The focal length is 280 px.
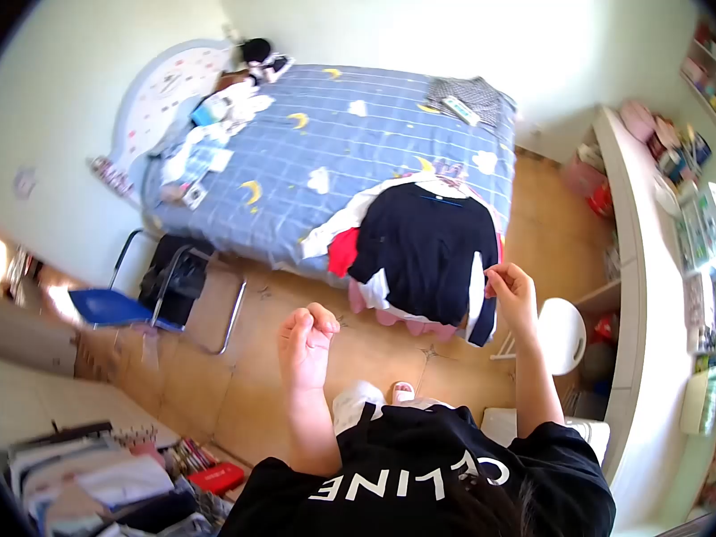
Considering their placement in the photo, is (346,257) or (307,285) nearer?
(346,257)

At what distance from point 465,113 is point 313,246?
112.2 cm

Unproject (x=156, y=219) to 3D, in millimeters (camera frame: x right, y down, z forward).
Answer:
(-1184, -289, 1285)

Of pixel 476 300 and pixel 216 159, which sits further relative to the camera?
pixel 216 159

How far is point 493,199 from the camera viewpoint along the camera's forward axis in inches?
43.64

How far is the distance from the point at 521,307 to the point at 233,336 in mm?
1534

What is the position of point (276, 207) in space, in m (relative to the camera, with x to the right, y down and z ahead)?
(-0.379, -0.282, 1.215)

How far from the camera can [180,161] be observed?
1270 millimetres

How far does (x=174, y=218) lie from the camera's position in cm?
127.2

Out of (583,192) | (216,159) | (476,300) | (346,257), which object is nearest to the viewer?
(476,300)

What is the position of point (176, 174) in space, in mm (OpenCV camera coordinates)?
(-1035, -536, 1258)

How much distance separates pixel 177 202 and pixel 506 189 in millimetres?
1721

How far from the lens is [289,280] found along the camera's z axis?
1.614 metres

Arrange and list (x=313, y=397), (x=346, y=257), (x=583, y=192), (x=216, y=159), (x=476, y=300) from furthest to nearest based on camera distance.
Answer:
(x=583, y=192) > (x=216, y=159) > (x=346, y=257) > (x=476, y=300) > (x=313, y=397)

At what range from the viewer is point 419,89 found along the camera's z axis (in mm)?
1377

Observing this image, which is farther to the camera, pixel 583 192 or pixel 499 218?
pixel 583 192

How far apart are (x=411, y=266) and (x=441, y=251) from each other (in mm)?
127

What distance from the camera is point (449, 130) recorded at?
4.148ft

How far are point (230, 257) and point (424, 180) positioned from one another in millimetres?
1278

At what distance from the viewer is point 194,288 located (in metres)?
1.176

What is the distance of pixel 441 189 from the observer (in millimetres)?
1122

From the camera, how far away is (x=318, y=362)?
0.339 m

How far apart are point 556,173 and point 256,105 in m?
2.174
